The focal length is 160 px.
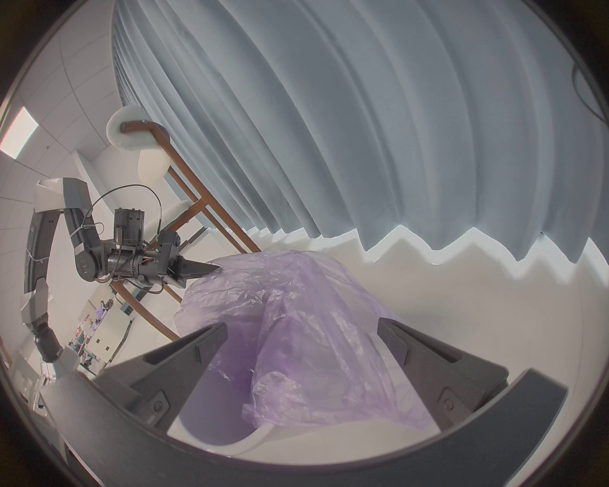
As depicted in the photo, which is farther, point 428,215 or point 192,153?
point 192,153

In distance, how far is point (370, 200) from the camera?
404mm

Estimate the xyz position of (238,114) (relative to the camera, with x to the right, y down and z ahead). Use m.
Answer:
(-0.199, -0.395, 0.396)

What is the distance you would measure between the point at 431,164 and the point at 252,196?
735mm

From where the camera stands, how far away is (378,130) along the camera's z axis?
313mm

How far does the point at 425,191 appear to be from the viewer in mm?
283

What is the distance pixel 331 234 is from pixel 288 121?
39.7 centimetres

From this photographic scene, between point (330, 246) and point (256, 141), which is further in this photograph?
point (330, 246)

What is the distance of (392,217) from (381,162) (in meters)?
0.166

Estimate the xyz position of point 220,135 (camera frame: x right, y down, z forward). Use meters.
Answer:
(-0.332, -0.436, 0.536)

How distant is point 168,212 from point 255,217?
62.7 centimetres

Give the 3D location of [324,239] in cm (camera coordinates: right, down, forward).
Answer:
(8.1, -2.5, 66.9)

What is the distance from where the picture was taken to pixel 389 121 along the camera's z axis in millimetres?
257

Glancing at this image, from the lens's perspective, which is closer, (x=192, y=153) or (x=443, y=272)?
(x=443, y=272)

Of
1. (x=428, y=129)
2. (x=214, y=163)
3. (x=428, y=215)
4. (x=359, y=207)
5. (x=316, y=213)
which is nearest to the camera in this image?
(x=428, y=129)

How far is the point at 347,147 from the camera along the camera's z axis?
1.096 feet

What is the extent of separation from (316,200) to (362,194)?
0.570 feet

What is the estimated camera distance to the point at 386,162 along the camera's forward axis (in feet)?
1.182

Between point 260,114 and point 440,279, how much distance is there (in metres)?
0.628

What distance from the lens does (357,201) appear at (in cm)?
39.3

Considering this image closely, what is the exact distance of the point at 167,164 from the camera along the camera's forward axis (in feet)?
1.640

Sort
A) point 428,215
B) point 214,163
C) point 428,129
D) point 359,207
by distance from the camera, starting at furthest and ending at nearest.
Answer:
point 214,163 > point 359,207 > point 428,215 > point 428,129

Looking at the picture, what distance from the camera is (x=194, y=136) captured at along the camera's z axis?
0.682m
